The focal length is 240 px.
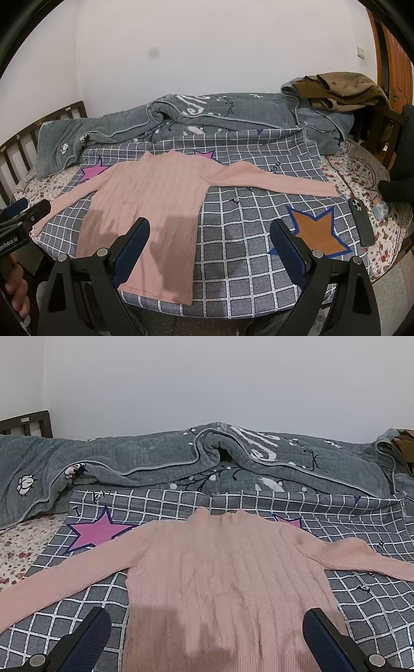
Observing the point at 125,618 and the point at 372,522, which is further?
the point at 372,522

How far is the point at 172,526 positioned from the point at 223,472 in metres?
0.221

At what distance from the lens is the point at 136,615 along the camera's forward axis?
12.18 inches

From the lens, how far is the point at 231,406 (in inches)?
38.12

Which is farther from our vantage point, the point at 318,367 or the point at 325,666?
the point at 318,367

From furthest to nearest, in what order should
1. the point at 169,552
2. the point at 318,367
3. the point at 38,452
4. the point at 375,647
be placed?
the point at 318,367, the point at 38,452, the point at 169,552, the point at 375,647

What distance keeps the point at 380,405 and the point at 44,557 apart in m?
1.415

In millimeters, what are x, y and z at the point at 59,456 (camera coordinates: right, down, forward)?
(-485, -175, 675)

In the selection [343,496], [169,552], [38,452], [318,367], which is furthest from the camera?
[318,367]

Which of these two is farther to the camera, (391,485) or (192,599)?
(391,485)

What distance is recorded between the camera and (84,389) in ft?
3.129

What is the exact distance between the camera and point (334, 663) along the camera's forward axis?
67mm

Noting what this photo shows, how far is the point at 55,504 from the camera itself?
61.7 centimetres

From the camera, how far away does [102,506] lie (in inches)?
23.18

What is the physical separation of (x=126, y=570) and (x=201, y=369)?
87.1cm

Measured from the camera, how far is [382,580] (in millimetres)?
378

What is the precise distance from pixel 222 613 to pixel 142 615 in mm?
117

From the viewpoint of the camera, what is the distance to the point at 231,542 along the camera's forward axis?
1.645 feet

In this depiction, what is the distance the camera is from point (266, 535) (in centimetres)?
52.9

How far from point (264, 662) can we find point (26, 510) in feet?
2.408

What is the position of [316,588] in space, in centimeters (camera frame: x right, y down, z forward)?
(19.2, 14.0, 36.6)

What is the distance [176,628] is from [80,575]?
0.213 metres

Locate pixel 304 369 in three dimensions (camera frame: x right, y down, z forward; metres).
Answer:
(0.417, -0.612, 0.869)
